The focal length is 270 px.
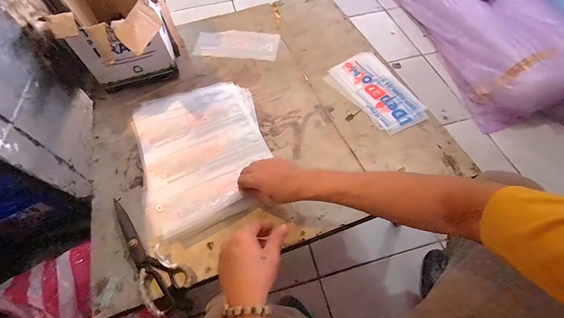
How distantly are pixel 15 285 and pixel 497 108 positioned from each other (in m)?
1.732

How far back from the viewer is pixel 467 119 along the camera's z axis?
110.7 centimetres

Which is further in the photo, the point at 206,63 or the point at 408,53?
the point at 408,53

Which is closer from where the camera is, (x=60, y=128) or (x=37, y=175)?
(x=37, y=175)

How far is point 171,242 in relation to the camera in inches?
19.50

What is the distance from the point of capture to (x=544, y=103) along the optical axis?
3.718 feet

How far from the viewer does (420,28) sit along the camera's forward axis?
1.429 m

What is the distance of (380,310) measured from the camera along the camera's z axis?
0.766m

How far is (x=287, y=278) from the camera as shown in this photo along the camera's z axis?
81.3 centimetres

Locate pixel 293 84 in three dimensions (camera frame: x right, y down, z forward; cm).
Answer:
(3.2, -20.2, 72.5)

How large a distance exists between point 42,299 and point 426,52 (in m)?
1.741

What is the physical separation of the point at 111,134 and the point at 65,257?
1.198 feet

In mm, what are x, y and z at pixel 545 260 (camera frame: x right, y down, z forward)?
(254, 97, 259)

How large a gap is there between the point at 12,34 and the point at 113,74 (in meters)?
0.182

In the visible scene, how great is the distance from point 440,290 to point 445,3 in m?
1.437

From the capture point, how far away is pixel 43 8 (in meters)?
0.637

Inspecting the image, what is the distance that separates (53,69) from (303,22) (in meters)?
0.668

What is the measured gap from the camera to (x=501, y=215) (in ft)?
0.986

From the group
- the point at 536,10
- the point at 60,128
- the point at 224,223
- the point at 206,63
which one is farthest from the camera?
the point at 536,10

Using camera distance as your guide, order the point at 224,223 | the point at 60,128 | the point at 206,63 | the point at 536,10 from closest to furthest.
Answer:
the point at 224,223 < the point at 60,128 < the point at 206,63 < the point at 536,10

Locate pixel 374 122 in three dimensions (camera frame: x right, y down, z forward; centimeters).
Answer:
(21.6, -8.6, 62.9)

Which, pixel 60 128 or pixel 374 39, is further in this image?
pixel 374 39

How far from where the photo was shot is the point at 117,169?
583 millimetres
